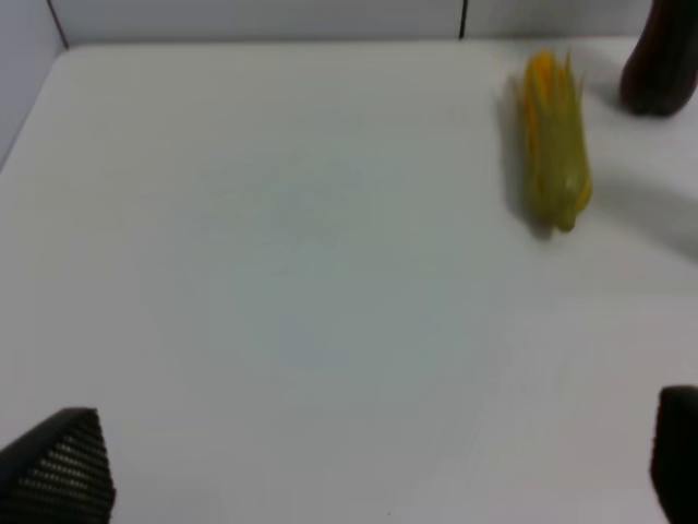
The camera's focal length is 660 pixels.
The distance between the camera and the surface at (x=267, y=104) comes out to 62 centimetres.
The nearer to the camera, of the surface at (x=680, y=352) and the corn at (x=554, y=141), is the surface at (x=680, y=352).
As for the surface at (x=235, y=228) and the surface at (x=187, y=396), the farther away is the surface at (x=235, y=228).
Looking through the camera, the surface at (x=147, y=508) is about 37 centimetres away.
Seen from the camera, the surface at (x=92, y=370) lies at a depth of 43 centimetres.
The surface at (x=20, y=218) lies at roughly 52 centimetres from the camera.
